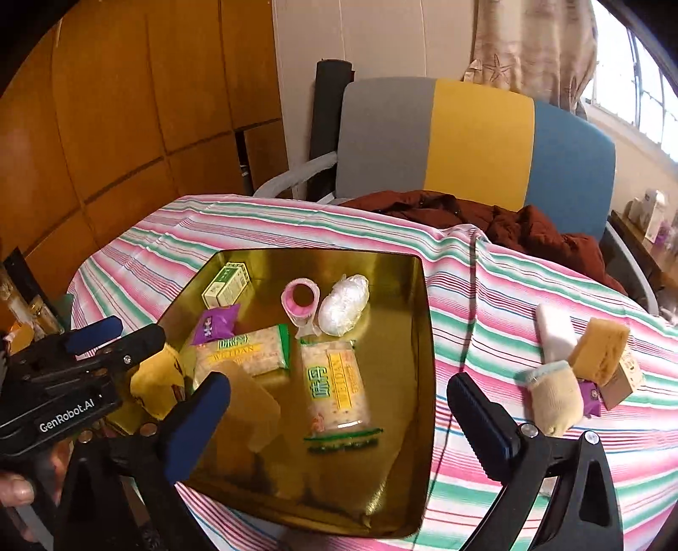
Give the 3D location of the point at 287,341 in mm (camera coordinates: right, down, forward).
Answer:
(-52, 46, 263)

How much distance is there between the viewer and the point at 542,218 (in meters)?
0.56

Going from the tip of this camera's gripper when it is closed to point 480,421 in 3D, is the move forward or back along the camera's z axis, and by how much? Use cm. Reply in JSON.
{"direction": "back", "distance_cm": 5.3}

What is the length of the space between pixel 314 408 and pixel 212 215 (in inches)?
22.13

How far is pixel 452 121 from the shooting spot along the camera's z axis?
692 millimetres

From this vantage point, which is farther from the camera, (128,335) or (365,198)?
(365,198)

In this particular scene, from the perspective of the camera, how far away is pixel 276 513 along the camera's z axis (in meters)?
0.15

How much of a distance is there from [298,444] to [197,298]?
0.22 metres

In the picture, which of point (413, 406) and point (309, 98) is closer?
point (413, 406)

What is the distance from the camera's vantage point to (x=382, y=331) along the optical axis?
0.924 ft

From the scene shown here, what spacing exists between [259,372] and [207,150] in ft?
3.60

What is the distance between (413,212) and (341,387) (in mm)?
555

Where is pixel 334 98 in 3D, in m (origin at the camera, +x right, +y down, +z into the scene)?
(-0.013, -0.873, 0.910)

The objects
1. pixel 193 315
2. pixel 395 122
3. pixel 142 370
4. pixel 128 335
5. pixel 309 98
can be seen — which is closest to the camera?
pixel 128 335

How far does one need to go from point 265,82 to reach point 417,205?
1136 millimetres

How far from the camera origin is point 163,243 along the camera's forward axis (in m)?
0.49

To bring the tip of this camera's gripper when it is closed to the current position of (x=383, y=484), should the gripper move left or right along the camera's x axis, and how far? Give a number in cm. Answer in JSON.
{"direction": "right", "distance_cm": 3.5}

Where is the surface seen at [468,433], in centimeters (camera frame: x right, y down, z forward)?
(5.1, 5.4, 8.3)

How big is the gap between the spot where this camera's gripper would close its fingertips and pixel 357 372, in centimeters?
10.1

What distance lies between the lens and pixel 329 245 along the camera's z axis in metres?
0.41

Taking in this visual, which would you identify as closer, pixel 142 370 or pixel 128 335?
pixel 128 335

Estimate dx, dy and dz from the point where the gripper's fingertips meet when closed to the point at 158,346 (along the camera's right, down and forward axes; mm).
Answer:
(-117, -5, 8)

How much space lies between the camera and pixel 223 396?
0.10m

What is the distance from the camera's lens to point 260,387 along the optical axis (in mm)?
170

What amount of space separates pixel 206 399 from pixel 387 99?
1.07 m

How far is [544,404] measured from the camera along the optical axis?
6.66 inches

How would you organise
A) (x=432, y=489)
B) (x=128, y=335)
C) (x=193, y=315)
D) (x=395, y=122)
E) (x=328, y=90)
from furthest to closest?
(x=328, y=90), (x=395, y=122), (x=193, y=315), (x=432, y=489), (x=128, y=335)
